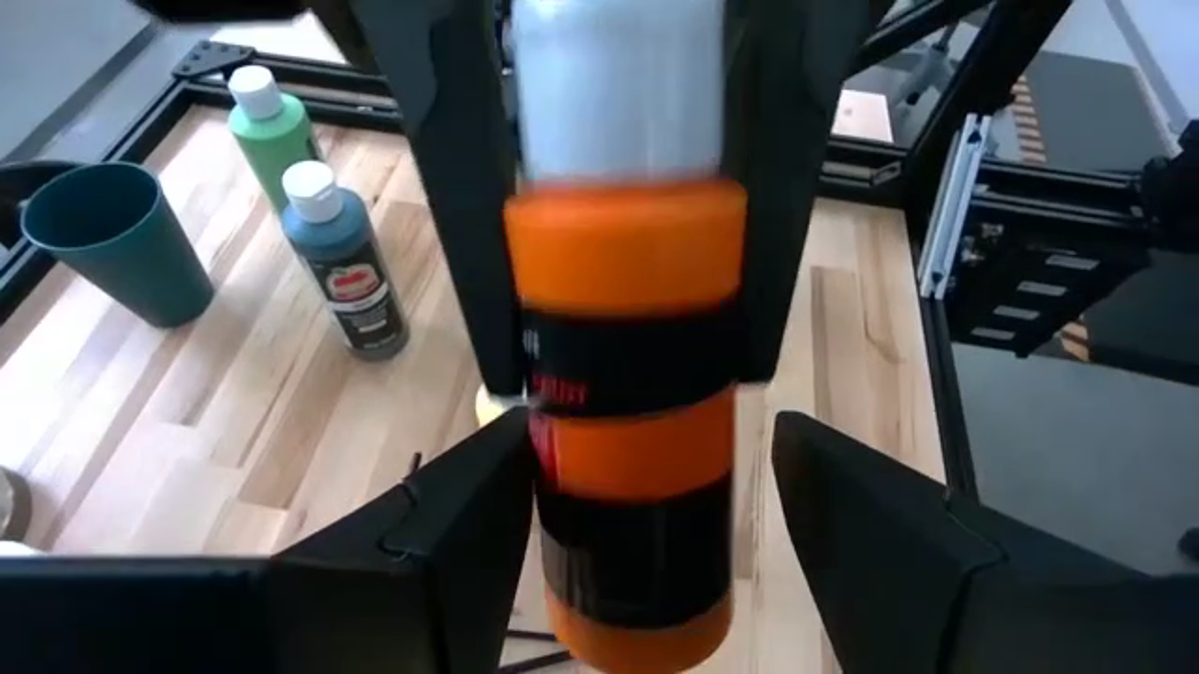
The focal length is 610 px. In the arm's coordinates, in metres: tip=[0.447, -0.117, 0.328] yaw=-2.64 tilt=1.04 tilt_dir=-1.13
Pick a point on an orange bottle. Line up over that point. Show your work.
Orange bottle: at (628, 401)
Spot straight below the gripper: (659, 447)
Error right in the image ~ -0.011 m
Error up in the image ~ -0.011 m (measured in the arm's xy plane; from this camera angle, the point appears above the landing spot)
Image right, in the arm's axes = (cos(yaw), sin(yaw)) = (cos(-2.64), sin(-2.64)) = (-0.877, -0.481)
Image up, in the arm's axes = (-sin(yaw), cos(yaw)) = (0.481, -0.877)
Move = error right * image right + error up * image up = -0.011 * (-0.877, -0.481) + (-0.011) * (0.481, -0.877) = (0.004, 0.015) m
Goal = tip + move = (0.447, -0.117) + (0.004, 0.015) = (0.451, -0.102) m
Length of the move = sqrt(0.004**2 + 0.015**2) = 0.016 m
Lined up before moving (within 0.02 m)? 0.016 < 0.02, so yes
